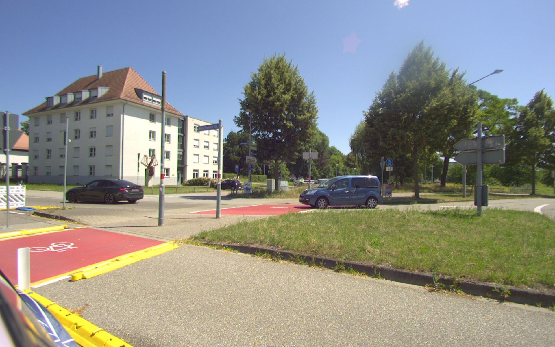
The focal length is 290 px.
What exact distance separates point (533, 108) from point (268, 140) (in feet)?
98.1

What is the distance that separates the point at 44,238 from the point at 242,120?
1852 centimetres

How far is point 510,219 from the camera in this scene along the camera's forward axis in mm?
9820

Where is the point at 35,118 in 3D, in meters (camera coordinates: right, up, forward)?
(-40.67, 9.04, 49.46)

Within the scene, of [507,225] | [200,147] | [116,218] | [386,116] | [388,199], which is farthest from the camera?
[200,147]

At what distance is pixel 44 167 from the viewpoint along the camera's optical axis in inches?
1880

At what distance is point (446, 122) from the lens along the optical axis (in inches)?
886

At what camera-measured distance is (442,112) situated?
1923cm

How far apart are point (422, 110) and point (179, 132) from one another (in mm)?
38727

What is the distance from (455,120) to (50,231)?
2364 centimetres

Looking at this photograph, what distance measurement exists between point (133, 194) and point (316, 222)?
1128cm

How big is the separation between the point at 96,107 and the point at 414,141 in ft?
137

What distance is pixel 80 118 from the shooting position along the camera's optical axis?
1734 inches

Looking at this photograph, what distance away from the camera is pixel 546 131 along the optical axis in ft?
95.8

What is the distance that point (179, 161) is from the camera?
49792 mm

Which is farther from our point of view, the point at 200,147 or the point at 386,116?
the point at 200,147

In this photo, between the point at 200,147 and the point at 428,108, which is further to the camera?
the point at 200,147

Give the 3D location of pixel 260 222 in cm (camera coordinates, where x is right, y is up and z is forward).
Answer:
(-46, -169, 1010)

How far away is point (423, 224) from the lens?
8946 mm

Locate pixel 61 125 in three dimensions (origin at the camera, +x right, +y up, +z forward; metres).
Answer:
(-33.83, 7.26, 45.99)

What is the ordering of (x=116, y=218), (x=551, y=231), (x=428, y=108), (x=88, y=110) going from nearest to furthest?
(x=551, y=231)
(x=116, y=218)
(x=428, y=108)
(x=88, y=110)

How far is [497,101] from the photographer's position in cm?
3481
